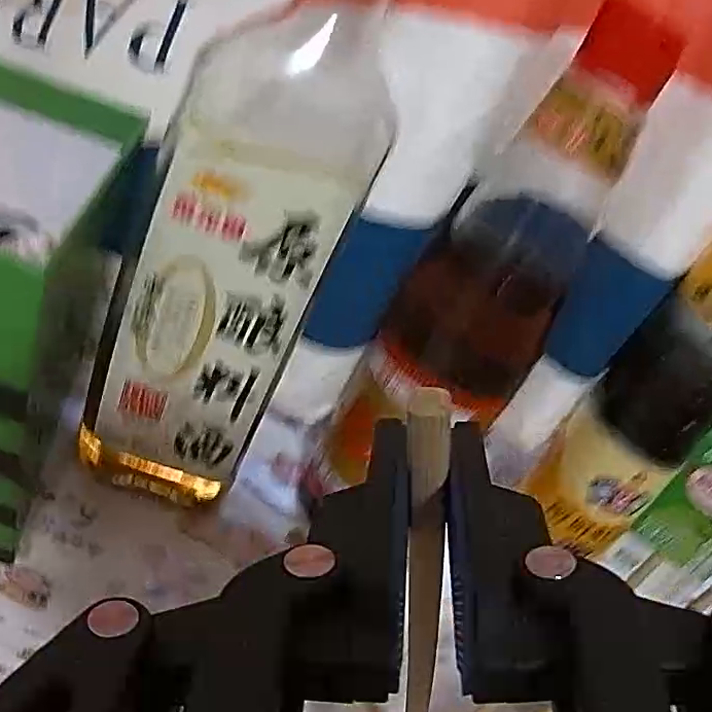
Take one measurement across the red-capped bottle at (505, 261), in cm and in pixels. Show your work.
Actual size: about 5.3 cm
Endpoints: (443, 227), (564, 294)
Size in pixels = sqrt((564 - 443)^2 + (294 - 227)^2) = 138 px
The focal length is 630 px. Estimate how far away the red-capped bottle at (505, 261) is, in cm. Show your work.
Depth = focal length * actual size / size in pixels = 630 * 5.3 / 138 = 24.2 cm
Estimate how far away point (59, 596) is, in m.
0.21
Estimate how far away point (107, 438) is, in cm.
21.9
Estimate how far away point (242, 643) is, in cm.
6.1
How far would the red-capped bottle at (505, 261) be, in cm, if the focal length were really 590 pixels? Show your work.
Depth = focal length * actual size / size in pixels = 590 * 5.3 / 138 = 22.7 cm
